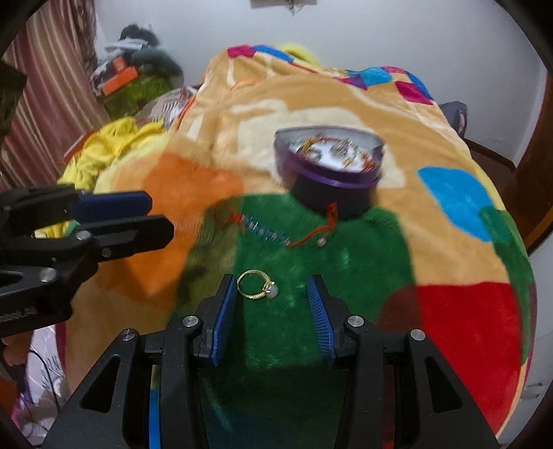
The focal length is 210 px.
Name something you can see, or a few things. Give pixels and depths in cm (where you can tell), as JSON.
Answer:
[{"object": "pearl ring", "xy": [258, 285]}, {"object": "heart-shaped tin", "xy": [328, 173], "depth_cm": 12.7}]

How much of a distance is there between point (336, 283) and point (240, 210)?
0.090m

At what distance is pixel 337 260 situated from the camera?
4.94 inches

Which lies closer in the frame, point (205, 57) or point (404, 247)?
point (404, 247)

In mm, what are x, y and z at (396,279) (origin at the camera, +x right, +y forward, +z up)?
(76, 110, -31)

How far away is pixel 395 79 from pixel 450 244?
0.647 metres

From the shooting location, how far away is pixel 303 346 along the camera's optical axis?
0.096m

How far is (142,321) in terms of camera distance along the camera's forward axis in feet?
0.336

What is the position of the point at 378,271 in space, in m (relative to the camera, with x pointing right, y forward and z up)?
(0.066, 0.115, -0.026)

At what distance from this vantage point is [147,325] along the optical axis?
102mm

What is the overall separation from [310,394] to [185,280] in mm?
97

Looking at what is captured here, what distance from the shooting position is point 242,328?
0.106 metres

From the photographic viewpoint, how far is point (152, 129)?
0.493 meters

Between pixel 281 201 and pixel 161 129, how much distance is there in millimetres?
540

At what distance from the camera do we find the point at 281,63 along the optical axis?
0.462m

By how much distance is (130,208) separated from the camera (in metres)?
0.113

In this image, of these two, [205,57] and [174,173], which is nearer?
[174,173]
